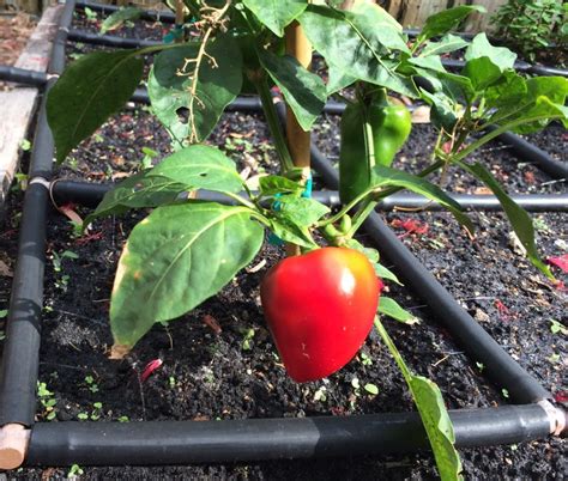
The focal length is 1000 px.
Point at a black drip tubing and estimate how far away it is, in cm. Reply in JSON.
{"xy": [271, 437], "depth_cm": 63.0}
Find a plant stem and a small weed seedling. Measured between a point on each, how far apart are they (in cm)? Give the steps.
Plant stem: at (275, 125), depth ~ 65.2 cm
Small weed seedling: at (47, 402), depth ~ 66.4 cm
Difference across the image ~ 23.9 cm
Depth difference = 66.4 - 65.2 = 1.2 cm
Distance = sqrt(difference across the image**2 + depth difference**2) = sqrt(23.9**2 + 1.2**2) = 23.9 cm
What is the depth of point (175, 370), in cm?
70.6
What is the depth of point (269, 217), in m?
0.602
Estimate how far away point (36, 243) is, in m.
0.788
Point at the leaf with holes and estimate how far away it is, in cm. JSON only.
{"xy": [177, 265], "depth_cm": 54.4}
